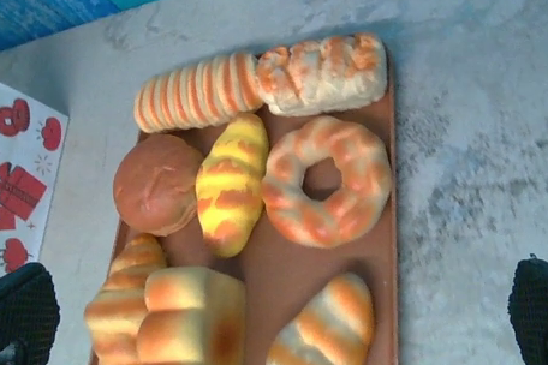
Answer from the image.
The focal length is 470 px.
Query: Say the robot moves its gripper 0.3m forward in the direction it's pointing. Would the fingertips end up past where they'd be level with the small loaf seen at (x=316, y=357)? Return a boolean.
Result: True
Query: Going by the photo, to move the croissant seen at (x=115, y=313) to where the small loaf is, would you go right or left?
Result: Right.
